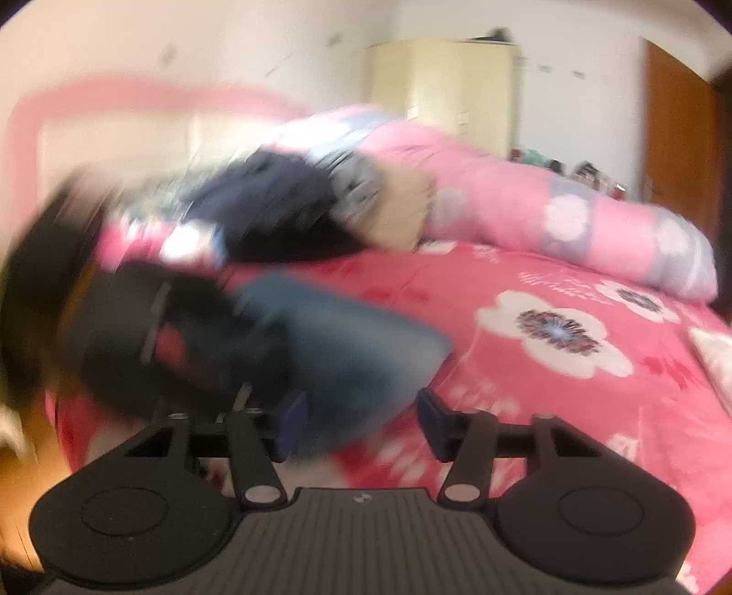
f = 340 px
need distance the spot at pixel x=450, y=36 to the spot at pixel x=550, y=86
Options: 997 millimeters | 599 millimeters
997 millimeters
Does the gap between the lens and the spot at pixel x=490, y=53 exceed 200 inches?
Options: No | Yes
No
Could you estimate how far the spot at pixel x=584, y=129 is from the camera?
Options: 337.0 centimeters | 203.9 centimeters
203.9 centimeters
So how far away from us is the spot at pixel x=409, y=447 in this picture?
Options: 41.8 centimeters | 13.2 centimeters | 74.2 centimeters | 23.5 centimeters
23.5 centimeters
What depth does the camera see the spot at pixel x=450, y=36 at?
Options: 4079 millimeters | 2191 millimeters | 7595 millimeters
2191 millimeters
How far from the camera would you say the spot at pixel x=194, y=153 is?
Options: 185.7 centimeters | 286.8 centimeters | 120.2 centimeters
120.2 centimeters
